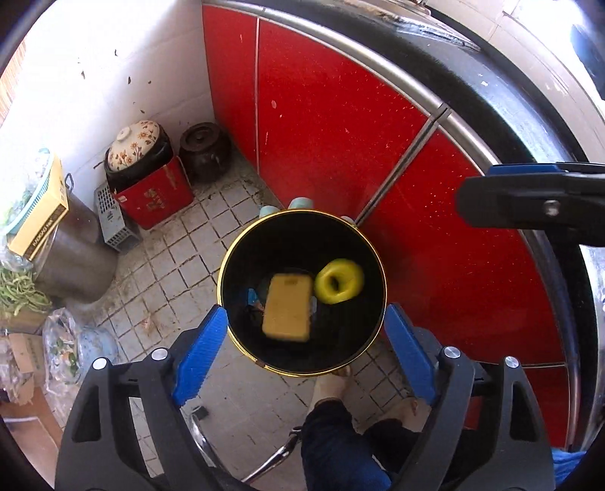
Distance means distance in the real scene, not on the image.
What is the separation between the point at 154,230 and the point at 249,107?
0.609m

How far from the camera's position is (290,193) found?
654 mm

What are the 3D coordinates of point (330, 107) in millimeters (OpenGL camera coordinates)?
(43, 217, -316)

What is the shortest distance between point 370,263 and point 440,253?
11.1 cm

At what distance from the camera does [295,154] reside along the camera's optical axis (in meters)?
0.501

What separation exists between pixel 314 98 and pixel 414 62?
0.742ft

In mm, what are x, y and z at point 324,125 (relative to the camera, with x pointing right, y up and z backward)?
(37, 204, -354)

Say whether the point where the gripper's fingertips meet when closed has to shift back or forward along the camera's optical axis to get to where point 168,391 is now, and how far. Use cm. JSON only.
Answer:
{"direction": "back", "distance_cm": 7.5}

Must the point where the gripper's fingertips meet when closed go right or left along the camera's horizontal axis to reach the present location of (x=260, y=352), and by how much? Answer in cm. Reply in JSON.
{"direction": "left", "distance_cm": 6.1}

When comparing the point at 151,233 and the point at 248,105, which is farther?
the point at 151,233

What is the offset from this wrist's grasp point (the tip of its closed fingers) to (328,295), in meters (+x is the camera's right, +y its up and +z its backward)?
(0.035, -0.031, -0.177)

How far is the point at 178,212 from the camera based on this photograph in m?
0.841

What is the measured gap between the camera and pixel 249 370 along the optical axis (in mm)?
679

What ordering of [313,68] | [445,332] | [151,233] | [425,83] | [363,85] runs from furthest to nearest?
[151,233] → [445,332] → [313,68] → [363,85] → [425,83]

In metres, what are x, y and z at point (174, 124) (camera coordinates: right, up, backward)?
(-0.513, 0.488, -0.735)

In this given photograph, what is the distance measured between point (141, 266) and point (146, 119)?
56.6cm

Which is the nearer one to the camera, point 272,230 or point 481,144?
point 481,144

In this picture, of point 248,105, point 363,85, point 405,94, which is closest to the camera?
point 405,94

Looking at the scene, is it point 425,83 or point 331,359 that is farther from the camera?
point 331,359

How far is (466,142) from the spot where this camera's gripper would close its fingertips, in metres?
0.218

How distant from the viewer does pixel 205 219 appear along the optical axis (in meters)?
0.850

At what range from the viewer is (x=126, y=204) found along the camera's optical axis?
0.610m

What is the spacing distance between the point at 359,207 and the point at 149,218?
30.40 inches

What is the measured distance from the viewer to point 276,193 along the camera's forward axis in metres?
0.751

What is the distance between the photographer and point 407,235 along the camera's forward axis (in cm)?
34.2

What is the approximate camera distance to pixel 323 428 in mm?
433

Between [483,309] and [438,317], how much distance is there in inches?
4.63
